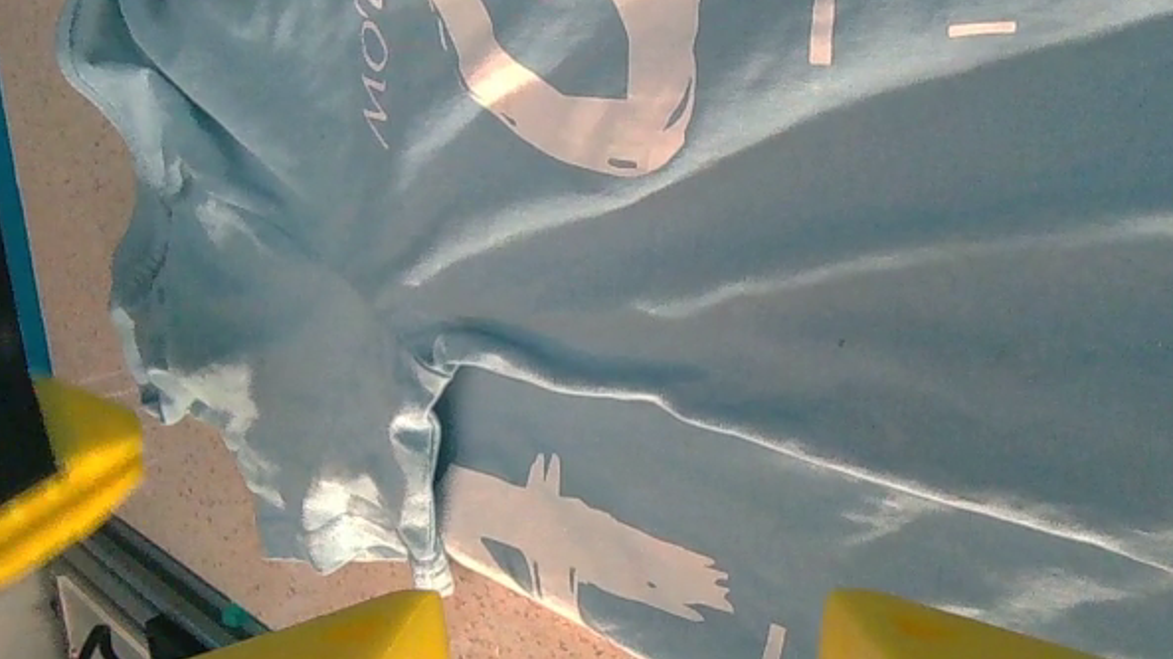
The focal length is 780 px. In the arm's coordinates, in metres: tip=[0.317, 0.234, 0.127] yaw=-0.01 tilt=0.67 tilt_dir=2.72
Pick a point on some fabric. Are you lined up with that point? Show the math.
Fabric: at (804, 236)
Where the gripper would land if lowered vertically: (915, 401)
Gap right in the picture ≈ -0.028 m
Gap up in the picture ≈ 0.038 m
Picture right, in the arm's axes = (cos(yaw), sin(yaw)) = (cos(-0.01), sin(-0.01)) = (1.000, -0.010)
Picture up, in the arm's axes = (-sin(yaw), cos(yaw)) = (0.010, 1.000)
Move = gap right × picture right + gap up × picture up = -0.028 × (1.000, -0.010) + 0.038 × (0.010, 1.000) = (-0.028, 0.038) m
New position = tip + move = (0.317, 0.234) + (-0.028, 0.038) = (0.289, 0.272) m
Distance to move = √((-0.028)² + 0.038²) = 0.047 m
Lined up (within 0.02 m)? 0.047 ≥ 0.02, so no
